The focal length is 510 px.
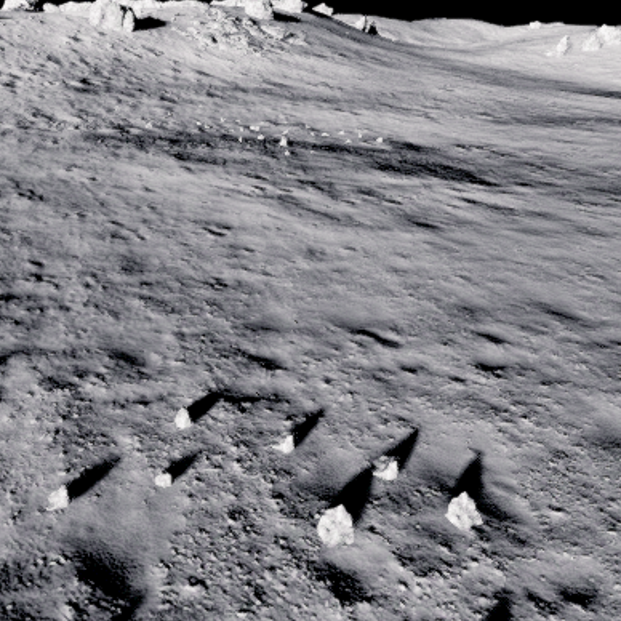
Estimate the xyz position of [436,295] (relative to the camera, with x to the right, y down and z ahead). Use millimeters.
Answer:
(2645, -278, 10840)

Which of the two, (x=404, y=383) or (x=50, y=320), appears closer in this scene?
(x=404, y=383)

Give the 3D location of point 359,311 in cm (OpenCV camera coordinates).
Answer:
(96, 5, 1008)

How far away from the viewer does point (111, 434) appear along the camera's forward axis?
669 cm

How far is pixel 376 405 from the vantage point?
291 inches

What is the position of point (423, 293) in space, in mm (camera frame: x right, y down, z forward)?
(2386, -312, 10893)

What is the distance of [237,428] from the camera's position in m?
6.87

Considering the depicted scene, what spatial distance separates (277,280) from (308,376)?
3.70m

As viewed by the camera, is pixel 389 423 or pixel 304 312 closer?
pixel 389 423

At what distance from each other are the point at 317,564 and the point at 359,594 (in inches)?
20.6

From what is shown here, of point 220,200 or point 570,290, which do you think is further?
point 220,200

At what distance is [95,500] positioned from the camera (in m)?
5.67

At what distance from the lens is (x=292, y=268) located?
11.9 meters

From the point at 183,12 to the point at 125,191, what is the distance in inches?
1952

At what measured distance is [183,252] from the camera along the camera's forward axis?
41.1 ft

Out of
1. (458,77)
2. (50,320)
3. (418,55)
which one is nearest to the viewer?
(50,320)

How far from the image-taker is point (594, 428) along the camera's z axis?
706 centimetres

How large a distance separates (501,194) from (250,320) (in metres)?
12.3

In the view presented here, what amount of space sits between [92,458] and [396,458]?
3801 mm

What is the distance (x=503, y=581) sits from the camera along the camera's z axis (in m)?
4.86

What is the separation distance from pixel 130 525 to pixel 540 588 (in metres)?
4.30

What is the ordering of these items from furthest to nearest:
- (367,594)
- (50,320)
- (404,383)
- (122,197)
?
(122,197)
(50,320)
(404,383)
(367,594)

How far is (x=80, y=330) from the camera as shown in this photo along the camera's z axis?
29.8 ft
